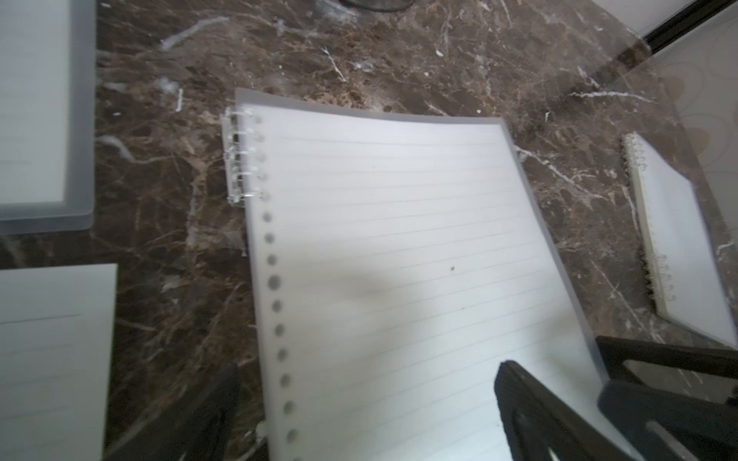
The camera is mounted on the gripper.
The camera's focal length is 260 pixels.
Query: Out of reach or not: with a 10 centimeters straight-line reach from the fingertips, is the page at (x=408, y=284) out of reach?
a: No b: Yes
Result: a: No
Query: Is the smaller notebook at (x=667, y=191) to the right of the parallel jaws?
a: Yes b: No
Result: a: Yes
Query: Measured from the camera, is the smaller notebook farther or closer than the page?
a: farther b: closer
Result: a: farther
